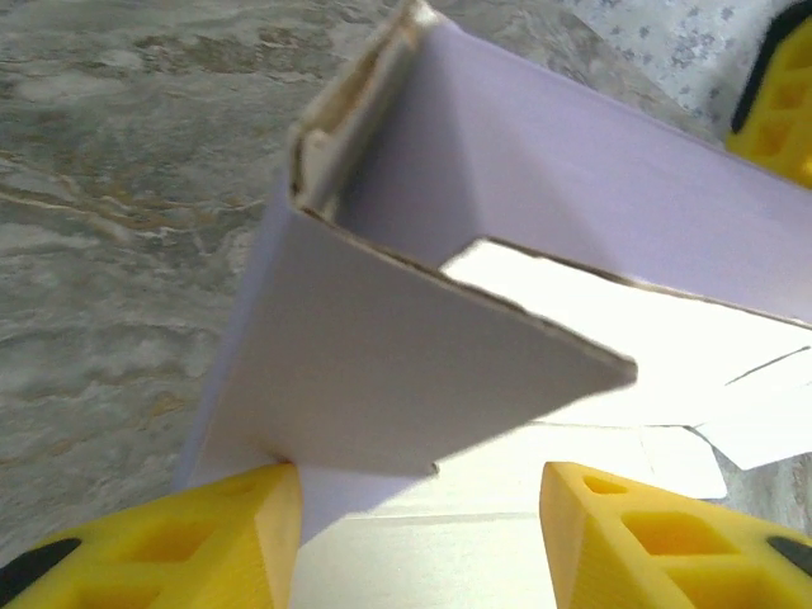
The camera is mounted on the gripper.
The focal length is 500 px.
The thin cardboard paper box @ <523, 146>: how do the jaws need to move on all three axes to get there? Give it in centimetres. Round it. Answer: 1 cm right, then 6 cm up, then 1 cm back
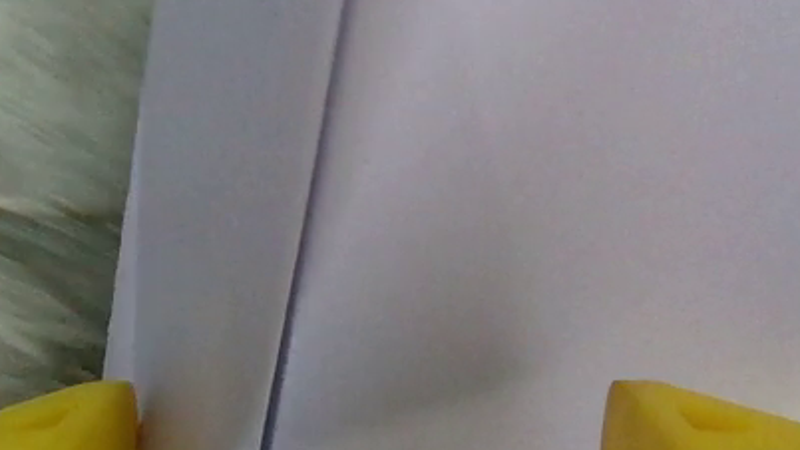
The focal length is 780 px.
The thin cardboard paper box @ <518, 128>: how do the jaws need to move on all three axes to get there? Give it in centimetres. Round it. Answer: 2 cm right, then 3 cm up, then 2 cm forward
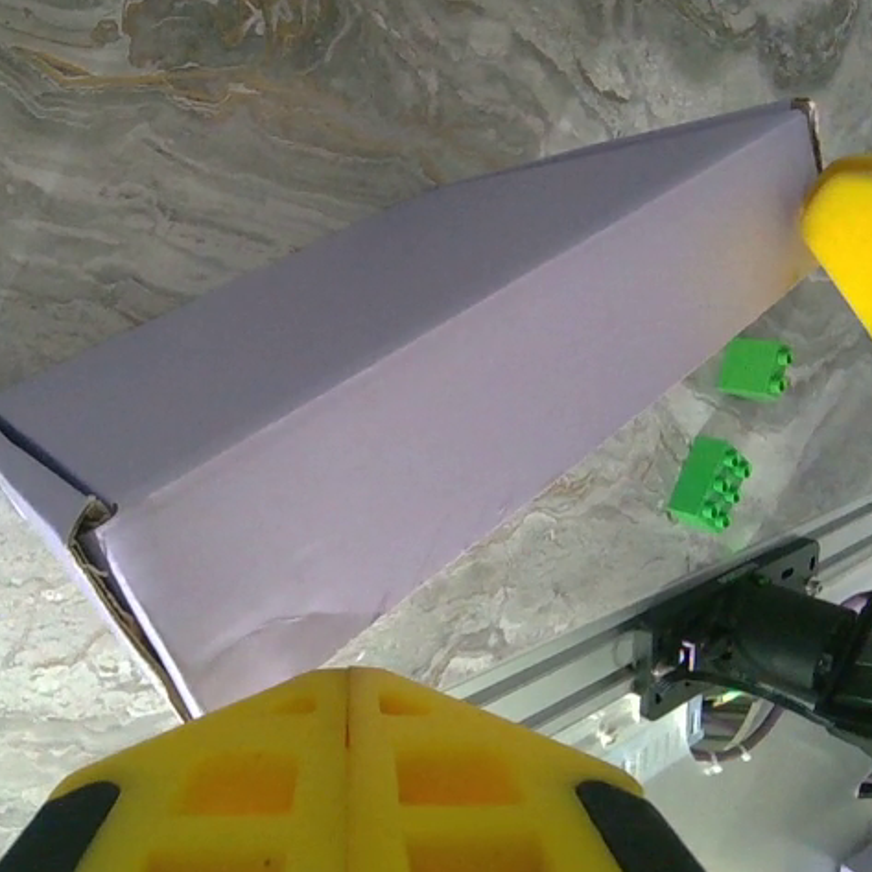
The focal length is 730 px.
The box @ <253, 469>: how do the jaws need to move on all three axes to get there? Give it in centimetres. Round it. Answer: 1 cm left, then 2 cm up, then 3 cm forward
